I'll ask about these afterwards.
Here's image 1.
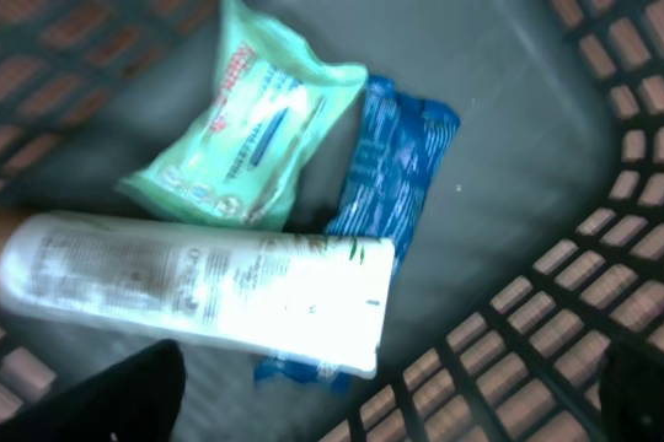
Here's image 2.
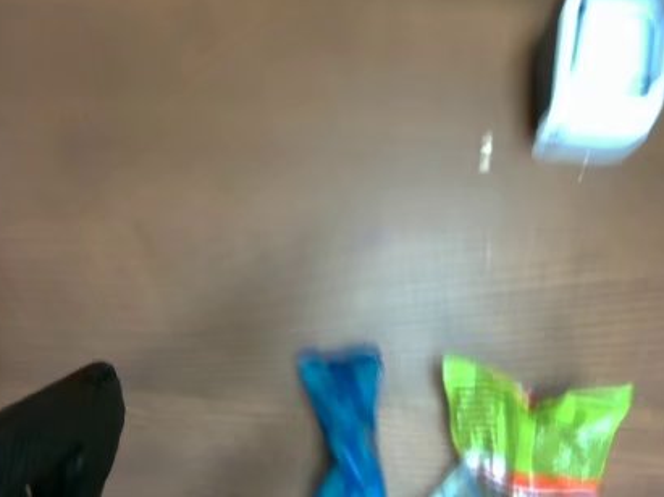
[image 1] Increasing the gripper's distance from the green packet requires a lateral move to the right.
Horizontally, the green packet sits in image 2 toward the right.
